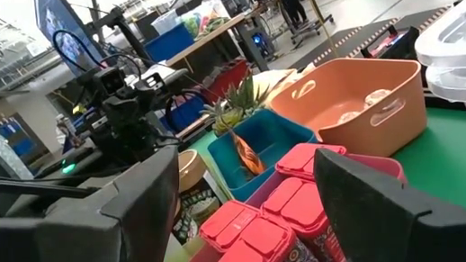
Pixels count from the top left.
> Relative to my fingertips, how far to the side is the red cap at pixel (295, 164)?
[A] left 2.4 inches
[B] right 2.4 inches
[B]
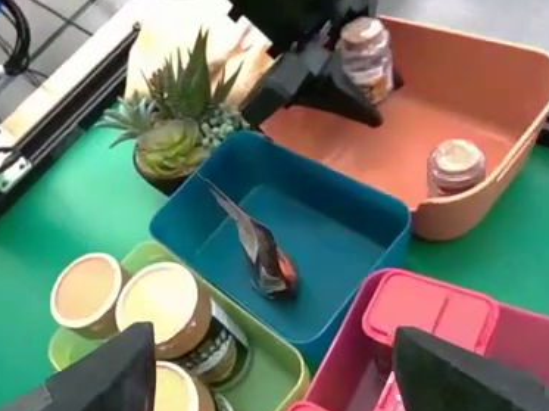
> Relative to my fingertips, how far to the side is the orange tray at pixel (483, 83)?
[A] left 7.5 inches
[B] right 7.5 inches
[B]
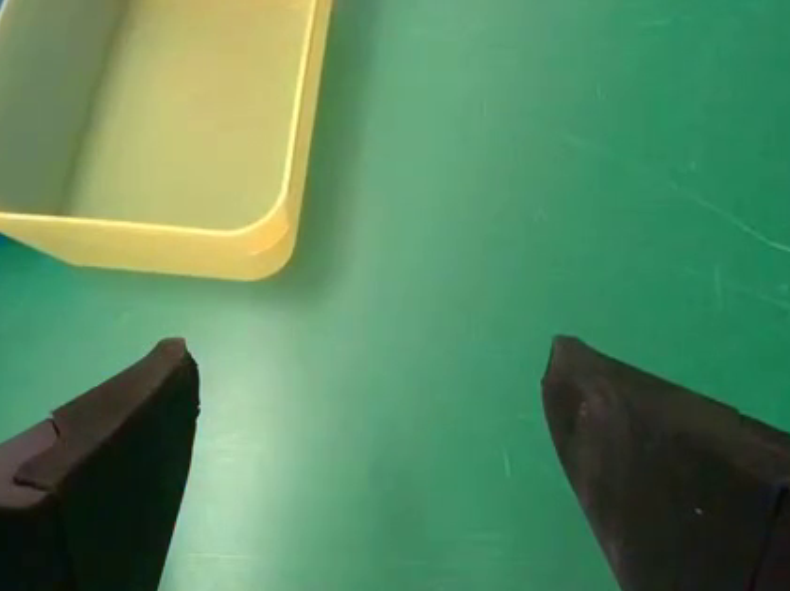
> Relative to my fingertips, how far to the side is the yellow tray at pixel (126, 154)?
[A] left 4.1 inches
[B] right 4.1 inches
[A]
